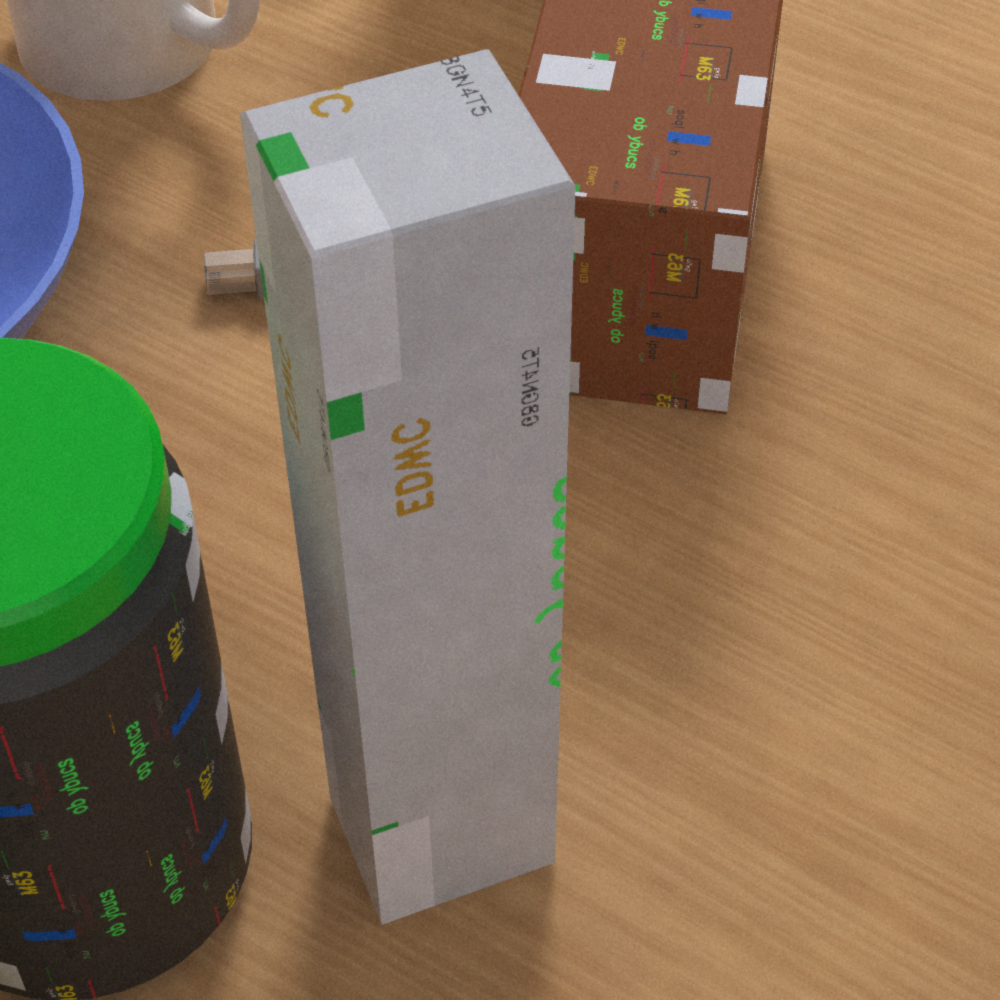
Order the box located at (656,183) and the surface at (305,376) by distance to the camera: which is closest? The surface at (305,376).
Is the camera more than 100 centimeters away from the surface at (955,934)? No.
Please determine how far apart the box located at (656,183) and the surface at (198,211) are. Around 17.3 centimeters.
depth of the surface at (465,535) Around 38.6 centimeters.
